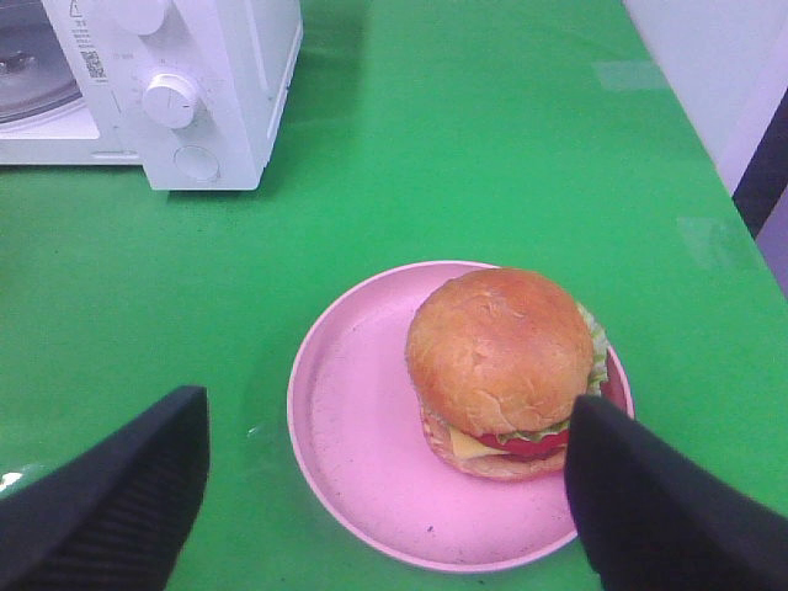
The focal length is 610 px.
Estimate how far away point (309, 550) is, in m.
0.343
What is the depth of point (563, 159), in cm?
57.0
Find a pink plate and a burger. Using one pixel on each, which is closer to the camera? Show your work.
Pink plate: at (358, 443), depth ≈ 37.9 cm
Burger: at (501, 368), depth ≈ 30.7 cm
Depths: 30.7 < 37.9
Closer: burger
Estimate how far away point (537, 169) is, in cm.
56.2
